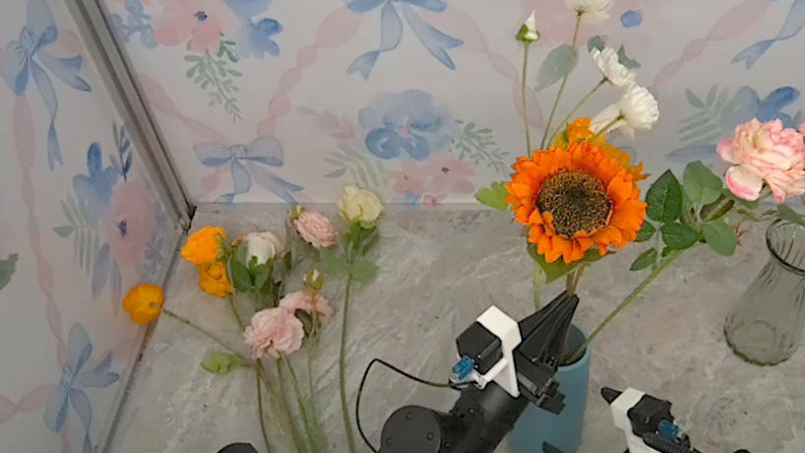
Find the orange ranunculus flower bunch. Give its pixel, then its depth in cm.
(203, 245), 111.3 cm
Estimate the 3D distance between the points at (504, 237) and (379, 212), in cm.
20.9
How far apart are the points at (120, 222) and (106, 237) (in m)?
0.04
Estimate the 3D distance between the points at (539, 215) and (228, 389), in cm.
64.4
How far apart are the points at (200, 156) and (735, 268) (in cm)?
87.6
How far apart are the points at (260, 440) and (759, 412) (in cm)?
66.8
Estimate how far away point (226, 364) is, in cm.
102.3
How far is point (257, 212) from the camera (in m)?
1.23
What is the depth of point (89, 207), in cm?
99.8
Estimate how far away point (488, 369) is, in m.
0.61
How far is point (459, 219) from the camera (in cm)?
122.7
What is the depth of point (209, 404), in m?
1.00
